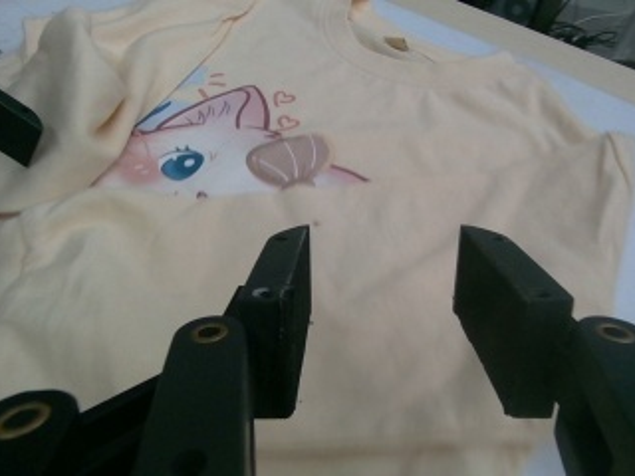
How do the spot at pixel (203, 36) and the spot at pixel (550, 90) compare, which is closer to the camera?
spot at pixel (550, 90)
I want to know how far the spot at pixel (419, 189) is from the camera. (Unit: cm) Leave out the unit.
21.1
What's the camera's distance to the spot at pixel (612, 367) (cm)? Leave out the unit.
5.6
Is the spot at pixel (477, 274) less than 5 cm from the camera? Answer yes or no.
No.
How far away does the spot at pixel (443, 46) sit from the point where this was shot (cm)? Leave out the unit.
29.9
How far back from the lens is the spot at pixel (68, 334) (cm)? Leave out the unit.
16.6
